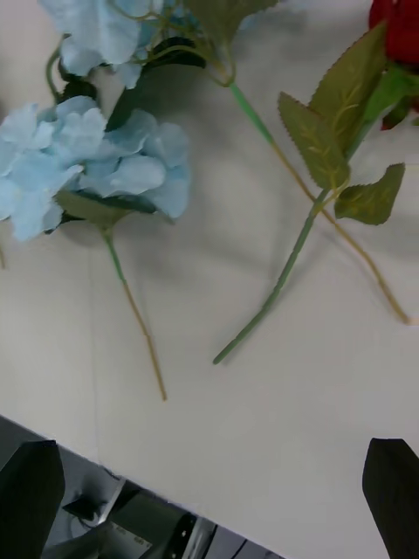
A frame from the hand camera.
Distance from camera: which is greater, the point at (245, 12) or the point at (294, 72)?
The point at (294, 72)
Looking at this photo, what's the depth of the point at (338, 500)?
About 307 millimetres
How far from the camera would you say the point at (301, 317) is?
About 276 millimetres
What is the depth value of the point at (383, 424)?
About 271 millimetres
What's the spatial distance between the point at (338, 500) and the point at (312, 217)?
About 257 millimetres
Guess how far the point at (258, 85) is from the lens.
About 244 millimetres
Distance of the point at (312, 217) from camera < 100 millimetres?
No
